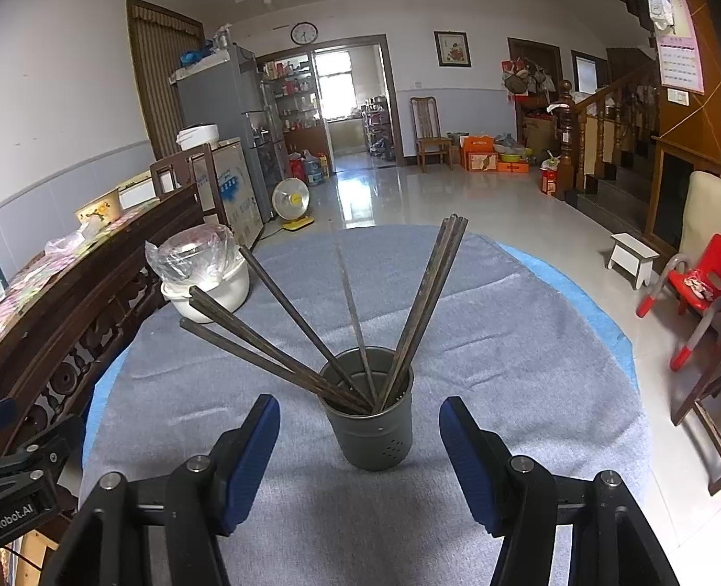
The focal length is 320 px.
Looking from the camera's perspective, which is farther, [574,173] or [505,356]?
[574,173]

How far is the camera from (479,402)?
333 millimetres

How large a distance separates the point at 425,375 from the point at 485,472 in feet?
1.044

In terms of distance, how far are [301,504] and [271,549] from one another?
0.057m

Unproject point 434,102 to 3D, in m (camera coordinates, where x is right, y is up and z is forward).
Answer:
(1.056, 2.727, 3.924)

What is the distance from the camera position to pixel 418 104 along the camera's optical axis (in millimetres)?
3955

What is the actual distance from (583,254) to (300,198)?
7.367ft

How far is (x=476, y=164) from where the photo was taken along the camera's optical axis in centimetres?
382.9

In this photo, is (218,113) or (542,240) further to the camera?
(218,113)

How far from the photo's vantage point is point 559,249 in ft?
6.175

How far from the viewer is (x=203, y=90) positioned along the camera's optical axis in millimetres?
2274

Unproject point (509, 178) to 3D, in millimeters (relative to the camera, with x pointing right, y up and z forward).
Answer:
(1821, 1433, 3488)

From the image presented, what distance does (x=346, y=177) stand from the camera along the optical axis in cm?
433.7

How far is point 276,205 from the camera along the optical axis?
2.587 metres

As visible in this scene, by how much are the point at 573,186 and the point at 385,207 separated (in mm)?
1935

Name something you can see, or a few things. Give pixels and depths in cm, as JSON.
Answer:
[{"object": "chopsticks", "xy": [426, 310], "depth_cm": 25.2}, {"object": "holder", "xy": [369, 425], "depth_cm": 23.6}]

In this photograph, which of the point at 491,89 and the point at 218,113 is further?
the point at 491,89

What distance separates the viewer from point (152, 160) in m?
2.016
